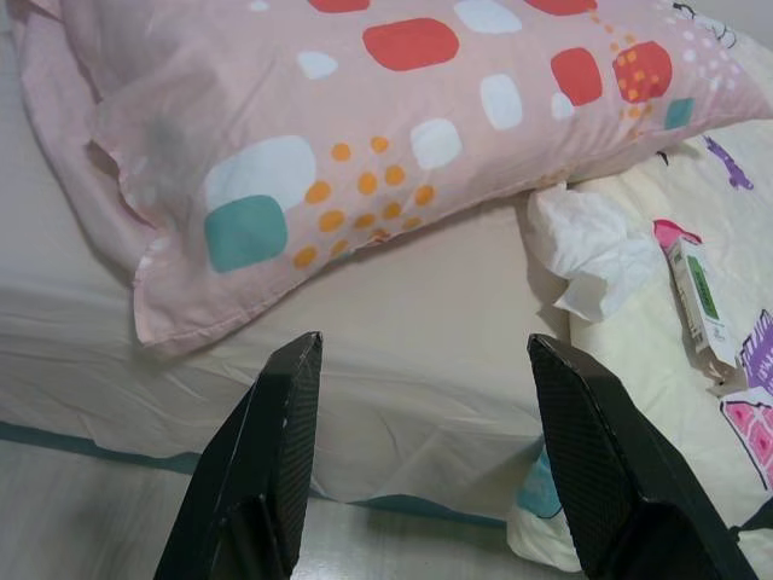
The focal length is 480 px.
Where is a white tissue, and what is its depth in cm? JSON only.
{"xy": [581, 236], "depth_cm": 42.3}
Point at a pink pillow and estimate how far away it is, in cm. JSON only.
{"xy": [283, 135], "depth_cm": 29.1}
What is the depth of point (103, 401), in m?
0.404
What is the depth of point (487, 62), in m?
0.360
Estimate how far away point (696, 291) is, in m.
0.432
